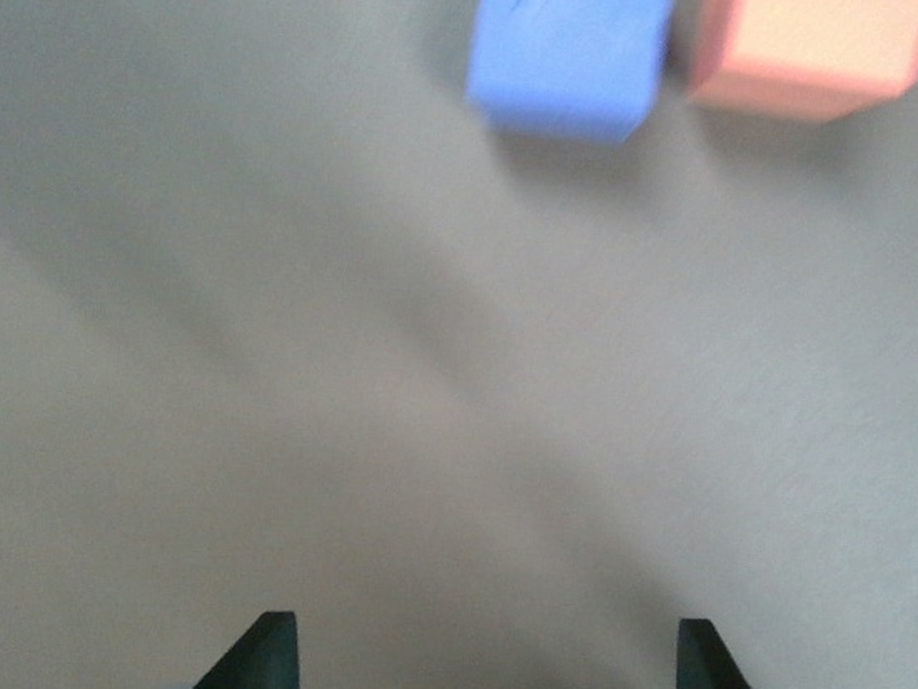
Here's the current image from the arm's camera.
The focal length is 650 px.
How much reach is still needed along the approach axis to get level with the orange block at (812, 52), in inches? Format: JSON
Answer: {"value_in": 2.1}
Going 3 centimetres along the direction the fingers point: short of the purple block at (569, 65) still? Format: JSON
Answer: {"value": true}
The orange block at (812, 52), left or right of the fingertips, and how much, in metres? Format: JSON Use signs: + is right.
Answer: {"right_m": 0.100}
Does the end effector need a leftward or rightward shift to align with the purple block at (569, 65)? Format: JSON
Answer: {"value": "right"}
